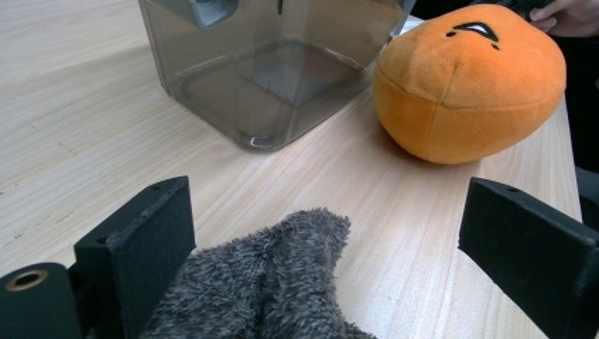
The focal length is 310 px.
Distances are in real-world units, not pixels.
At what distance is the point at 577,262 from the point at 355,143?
0.646 ft

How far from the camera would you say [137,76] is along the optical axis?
0.27m

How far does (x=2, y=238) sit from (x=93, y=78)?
152mm

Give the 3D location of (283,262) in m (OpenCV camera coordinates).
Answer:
(-0.007, 0.040, 0.134)

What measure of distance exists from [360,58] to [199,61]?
13.1 cm

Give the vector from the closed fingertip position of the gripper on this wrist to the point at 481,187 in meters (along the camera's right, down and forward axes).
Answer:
(0.041, -0.003, -0.029)

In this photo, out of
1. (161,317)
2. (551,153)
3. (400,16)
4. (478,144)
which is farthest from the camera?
(551,153)

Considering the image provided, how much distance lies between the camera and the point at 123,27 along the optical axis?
0.32m

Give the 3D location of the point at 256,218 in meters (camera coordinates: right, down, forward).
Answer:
(-0.026, 0.030, 0.187)

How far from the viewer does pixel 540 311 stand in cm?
6.6

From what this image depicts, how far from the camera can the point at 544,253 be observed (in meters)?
0.07

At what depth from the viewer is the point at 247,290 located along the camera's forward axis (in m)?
0.14

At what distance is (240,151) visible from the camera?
224 millimetres

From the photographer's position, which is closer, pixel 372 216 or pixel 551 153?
pixel 372 216

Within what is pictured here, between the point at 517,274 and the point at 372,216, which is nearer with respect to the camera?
the point at 517,274

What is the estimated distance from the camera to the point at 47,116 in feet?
0.71

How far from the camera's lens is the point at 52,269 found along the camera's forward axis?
0.06 meters

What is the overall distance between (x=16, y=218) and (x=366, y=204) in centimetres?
20.2

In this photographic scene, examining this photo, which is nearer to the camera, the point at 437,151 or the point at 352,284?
the point at 352,284

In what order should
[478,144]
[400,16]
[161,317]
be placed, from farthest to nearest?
[400,16] → [478,144] → [161,317]

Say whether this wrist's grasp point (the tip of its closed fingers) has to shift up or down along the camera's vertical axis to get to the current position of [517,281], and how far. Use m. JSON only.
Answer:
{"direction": "down", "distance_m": 0.019}

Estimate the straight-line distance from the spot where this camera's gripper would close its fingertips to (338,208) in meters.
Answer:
0.09

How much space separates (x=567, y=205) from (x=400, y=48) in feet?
0.62

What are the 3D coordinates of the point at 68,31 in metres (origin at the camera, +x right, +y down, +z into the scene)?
(-0.227, -0.136, 0.299)

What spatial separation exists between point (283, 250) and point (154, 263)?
0.242 ft

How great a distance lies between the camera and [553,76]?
186mm

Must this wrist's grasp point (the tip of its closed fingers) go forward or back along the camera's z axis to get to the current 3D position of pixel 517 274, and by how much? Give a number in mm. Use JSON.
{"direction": "back", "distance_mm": 42}
